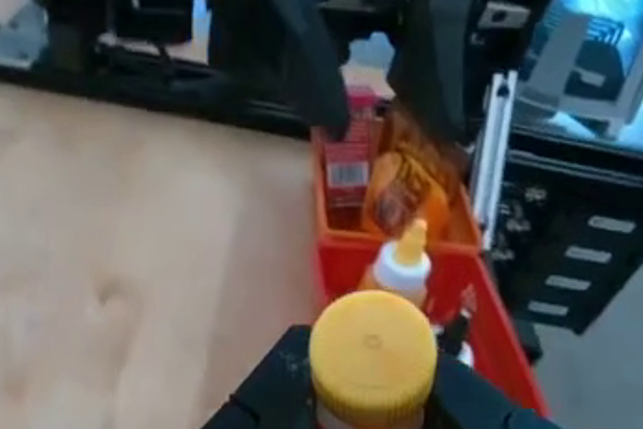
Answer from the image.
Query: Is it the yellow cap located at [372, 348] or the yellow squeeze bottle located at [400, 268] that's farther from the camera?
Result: yellow squeeze bottle
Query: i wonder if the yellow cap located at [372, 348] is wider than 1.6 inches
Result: no
